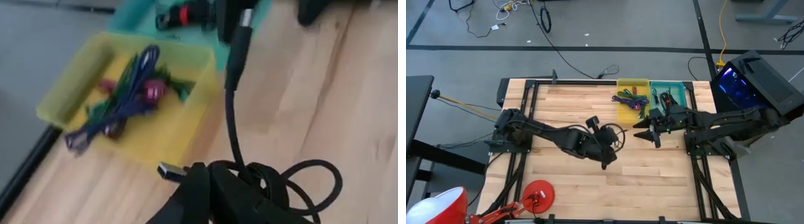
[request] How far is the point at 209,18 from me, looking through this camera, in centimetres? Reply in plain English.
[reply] Estimated at 52 centimetres.
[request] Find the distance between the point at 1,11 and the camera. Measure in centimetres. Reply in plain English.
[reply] About 295 centimetres.
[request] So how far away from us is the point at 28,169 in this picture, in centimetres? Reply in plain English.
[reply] Roughly 46 centimetres from the viewpoint.
